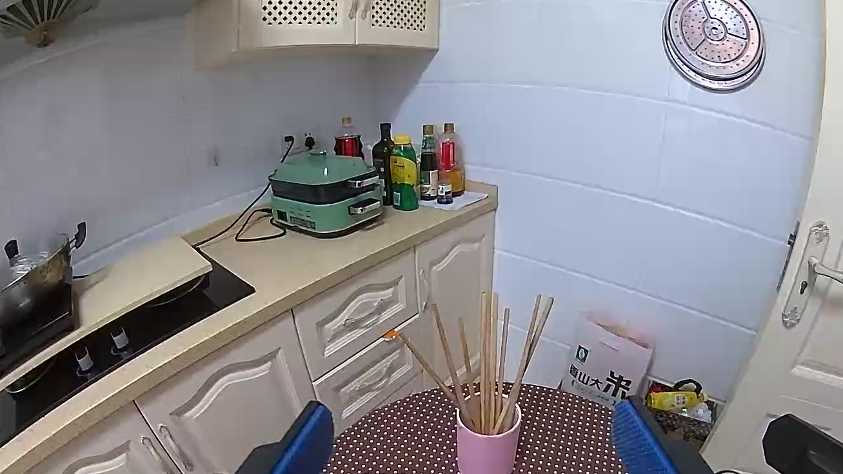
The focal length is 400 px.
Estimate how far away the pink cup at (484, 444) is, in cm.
47.9
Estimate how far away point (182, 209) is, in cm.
91.7
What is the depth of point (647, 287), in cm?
110.2
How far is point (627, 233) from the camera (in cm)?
107.4
